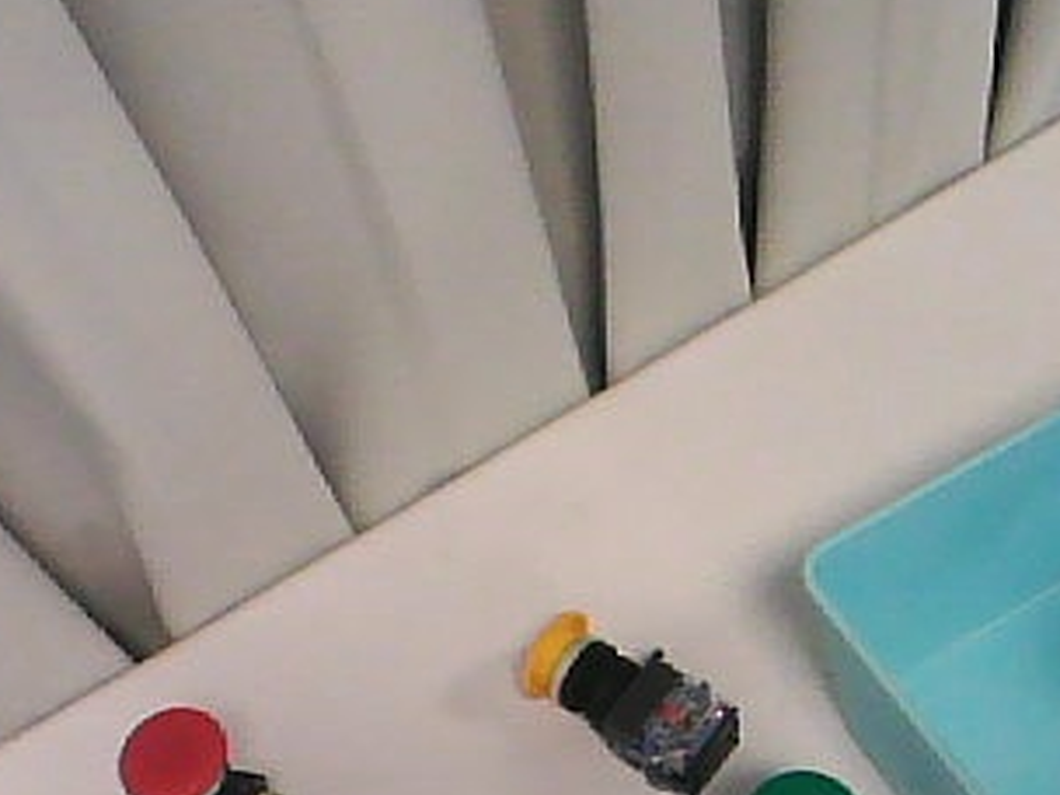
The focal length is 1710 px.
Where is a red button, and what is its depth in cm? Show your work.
Location: (179, 747)
Opposite edges: (120, 760), (228, 760)
Apparent size = 228 − 120 = 108 px
True size ≈ 3.7 cm
Depth = focal length × true size ÷ apparent size = 1710 × 3.7 ÷ 108 = 58.6 cm
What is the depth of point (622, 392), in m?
0.728
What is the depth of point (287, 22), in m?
0.496
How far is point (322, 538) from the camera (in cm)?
70.3
